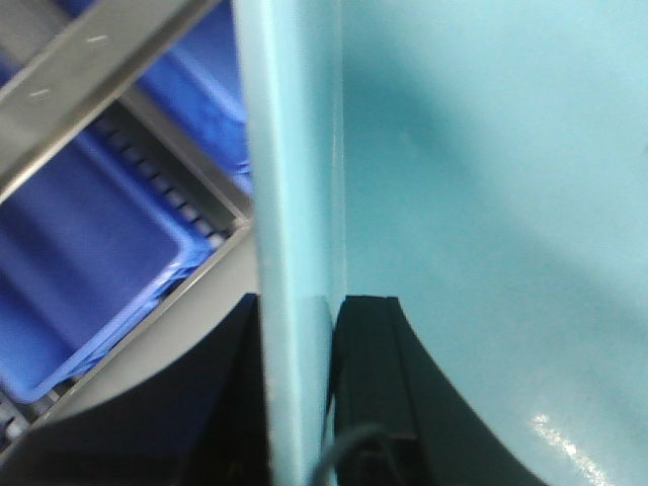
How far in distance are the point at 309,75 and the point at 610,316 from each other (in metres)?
0.119

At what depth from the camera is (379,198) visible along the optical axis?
0.163 m

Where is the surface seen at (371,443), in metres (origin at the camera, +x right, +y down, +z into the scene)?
(0.008, 0.030, 0.068)

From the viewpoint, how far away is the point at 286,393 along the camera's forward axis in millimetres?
72

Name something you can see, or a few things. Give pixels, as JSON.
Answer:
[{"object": "grey metal rail", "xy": [92, 72]}]

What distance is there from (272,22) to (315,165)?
0.132ft

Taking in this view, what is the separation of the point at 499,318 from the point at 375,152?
65mm

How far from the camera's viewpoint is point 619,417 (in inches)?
6.03

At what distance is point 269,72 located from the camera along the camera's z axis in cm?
7.6

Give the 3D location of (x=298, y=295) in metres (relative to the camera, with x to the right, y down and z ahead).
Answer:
(-0.002, 0.012, 0.082)

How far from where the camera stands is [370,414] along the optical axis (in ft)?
0.231

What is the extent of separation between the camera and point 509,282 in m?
0.157

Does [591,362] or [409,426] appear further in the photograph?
[591,362]

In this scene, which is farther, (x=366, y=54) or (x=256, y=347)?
(x=366, y=54)

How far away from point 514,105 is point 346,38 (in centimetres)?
5.6

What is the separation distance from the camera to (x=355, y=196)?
163mm

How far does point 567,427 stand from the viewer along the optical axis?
0.504ft

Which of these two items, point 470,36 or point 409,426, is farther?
point 470,36
